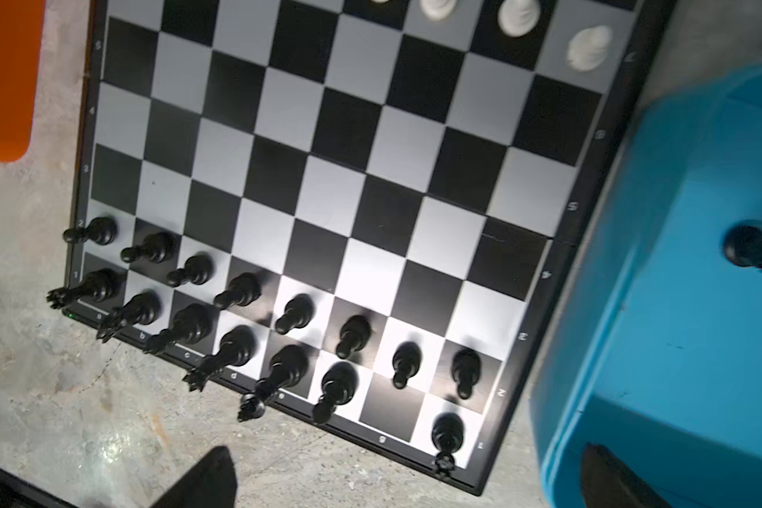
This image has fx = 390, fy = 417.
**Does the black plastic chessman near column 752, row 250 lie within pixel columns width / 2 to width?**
yes

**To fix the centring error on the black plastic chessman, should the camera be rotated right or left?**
right

